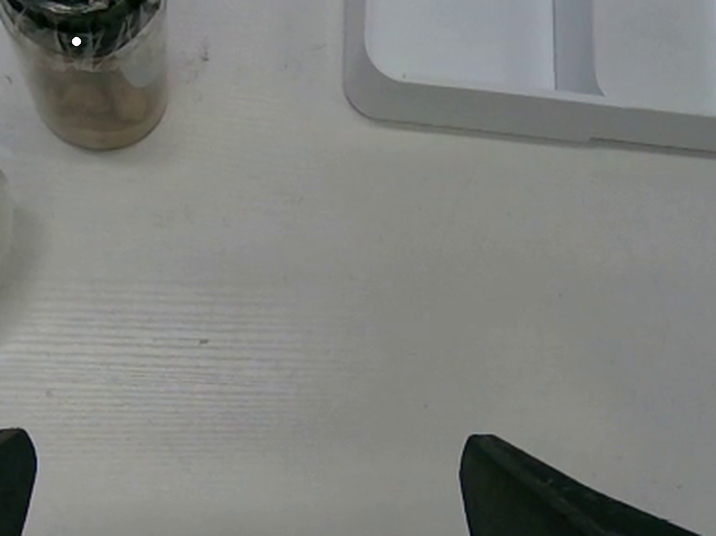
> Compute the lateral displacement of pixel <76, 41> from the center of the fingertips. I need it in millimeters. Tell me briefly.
Should be 65 millimetres to the left.
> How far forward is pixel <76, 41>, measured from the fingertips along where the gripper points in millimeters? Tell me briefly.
About 167 millimetres.
